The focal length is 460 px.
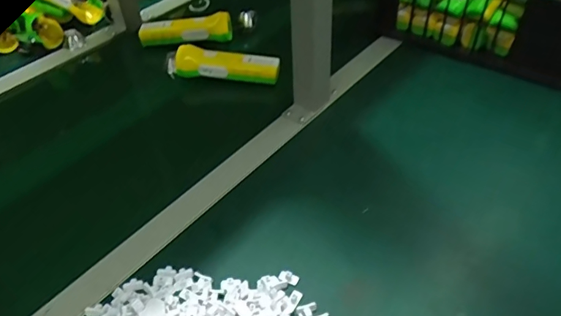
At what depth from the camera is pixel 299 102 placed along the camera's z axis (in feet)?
2.222

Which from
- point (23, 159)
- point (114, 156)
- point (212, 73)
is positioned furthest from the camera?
point (114, 156)

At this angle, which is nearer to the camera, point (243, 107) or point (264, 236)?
point (264, 236)

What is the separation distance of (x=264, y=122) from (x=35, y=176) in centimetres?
52.2

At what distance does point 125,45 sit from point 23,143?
28.3cm

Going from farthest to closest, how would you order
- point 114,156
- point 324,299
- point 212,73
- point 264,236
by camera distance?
point 114,156 > point 212,73 > point 264,236 > point 324,299

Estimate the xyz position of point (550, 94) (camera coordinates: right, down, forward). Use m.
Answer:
(0.433, -0.102, 0.744)

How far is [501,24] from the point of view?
0.729m

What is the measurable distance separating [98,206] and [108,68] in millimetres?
328

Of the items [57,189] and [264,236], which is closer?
[264,236]

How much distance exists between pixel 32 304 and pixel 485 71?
1017 mm

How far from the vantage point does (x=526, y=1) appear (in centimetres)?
69.6

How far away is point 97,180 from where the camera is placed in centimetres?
104.8

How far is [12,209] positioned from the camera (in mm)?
961

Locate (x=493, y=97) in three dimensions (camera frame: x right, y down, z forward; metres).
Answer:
(0.363, -0.104, 0.790)

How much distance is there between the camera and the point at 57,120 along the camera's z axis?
3.076ft

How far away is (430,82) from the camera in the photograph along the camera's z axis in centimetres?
83.8

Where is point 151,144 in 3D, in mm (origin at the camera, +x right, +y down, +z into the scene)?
(-298, -30, 1075)

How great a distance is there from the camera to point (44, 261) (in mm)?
1019

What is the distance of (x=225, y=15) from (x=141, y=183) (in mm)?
481

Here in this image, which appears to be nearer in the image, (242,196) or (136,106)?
(242,196)

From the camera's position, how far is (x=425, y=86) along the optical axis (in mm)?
846

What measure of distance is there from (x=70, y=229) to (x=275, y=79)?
62.7 centimetres
